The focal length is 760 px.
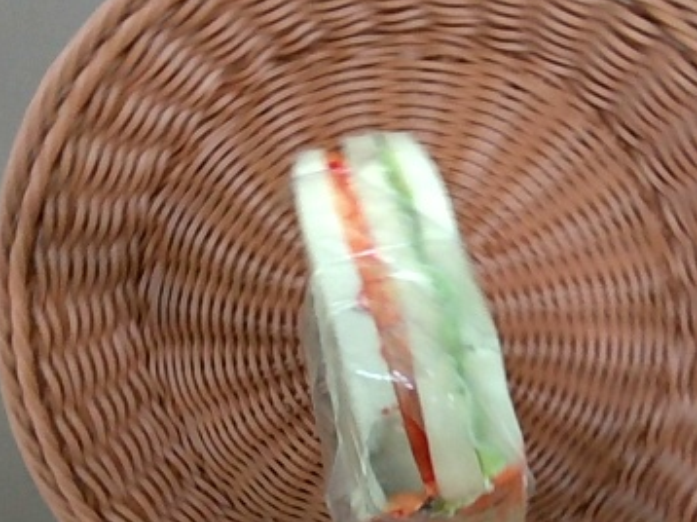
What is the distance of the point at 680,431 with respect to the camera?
0.921 feet

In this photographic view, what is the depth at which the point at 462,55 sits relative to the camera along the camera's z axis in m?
0.29

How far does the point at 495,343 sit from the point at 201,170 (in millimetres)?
151

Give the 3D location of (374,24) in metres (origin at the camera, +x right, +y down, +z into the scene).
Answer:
(0.011, -0.088, 0.295)

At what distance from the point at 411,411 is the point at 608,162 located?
0.15 metres

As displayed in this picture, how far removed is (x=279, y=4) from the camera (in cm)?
28.4

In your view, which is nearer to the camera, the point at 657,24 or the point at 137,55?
the point at 657,24

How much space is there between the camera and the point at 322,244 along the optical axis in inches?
9.59

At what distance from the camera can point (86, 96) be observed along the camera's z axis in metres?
0.27

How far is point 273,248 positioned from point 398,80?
0.08 metres

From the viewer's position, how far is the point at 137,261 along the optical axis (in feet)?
1.04

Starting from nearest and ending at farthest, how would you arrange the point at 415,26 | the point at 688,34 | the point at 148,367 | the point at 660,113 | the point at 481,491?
the point at 481,491 < the point at 688,34 < the point at 660,113 < the point at 415,26 < the point at 148,367

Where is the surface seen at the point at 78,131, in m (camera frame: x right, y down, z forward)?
(-0.093, -0.044, 0.279)

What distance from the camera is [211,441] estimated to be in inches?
12.52

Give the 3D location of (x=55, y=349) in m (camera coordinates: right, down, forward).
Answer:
(-0.109, 0.034, 0.292)

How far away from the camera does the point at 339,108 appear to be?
0.994ft

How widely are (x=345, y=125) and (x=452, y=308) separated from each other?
0.11 m

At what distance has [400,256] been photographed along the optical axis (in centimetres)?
23.5

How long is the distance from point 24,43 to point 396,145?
16.7 centimetres

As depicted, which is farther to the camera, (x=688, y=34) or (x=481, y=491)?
(x=688, y=34)

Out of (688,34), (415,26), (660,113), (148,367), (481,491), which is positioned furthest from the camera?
(148,367)

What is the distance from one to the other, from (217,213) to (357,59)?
8.1 centimetres

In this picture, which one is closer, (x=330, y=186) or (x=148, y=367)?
(x=330, y=186)
